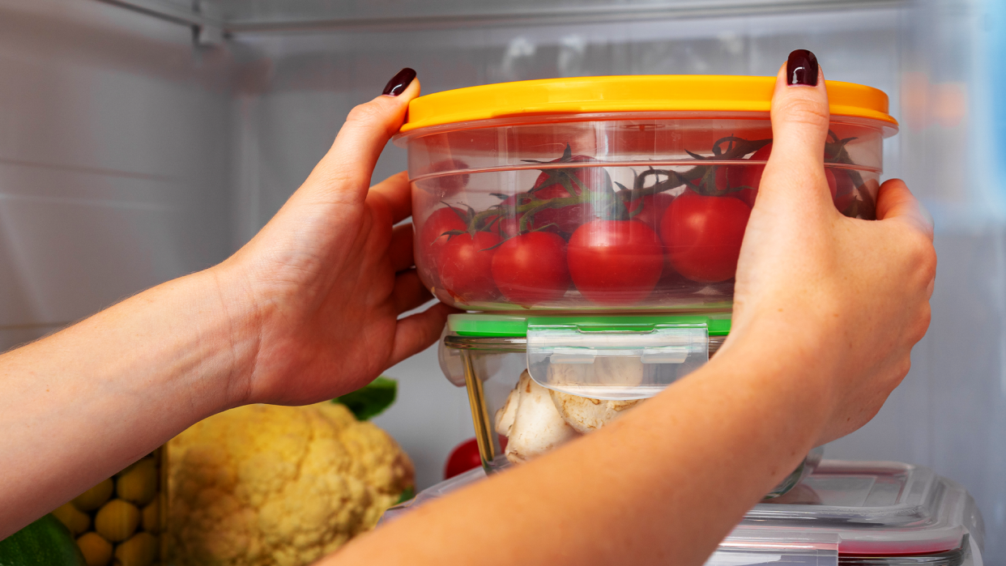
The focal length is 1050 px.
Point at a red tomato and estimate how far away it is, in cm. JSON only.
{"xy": [615, 261], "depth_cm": 42.3}
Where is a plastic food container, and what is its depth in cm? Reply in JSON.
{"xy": [610, 188], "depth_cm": 42.7}
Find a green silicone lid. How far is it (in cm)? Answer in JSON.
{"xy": [581, 321], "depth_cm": 45.4}
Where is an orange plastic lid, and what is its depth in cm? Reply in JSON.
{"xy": [631, 99], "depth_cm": 41.4}
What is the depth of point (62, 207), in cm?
65.1
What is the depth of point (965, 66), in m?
0.616
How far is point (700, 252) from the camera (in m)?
0.423
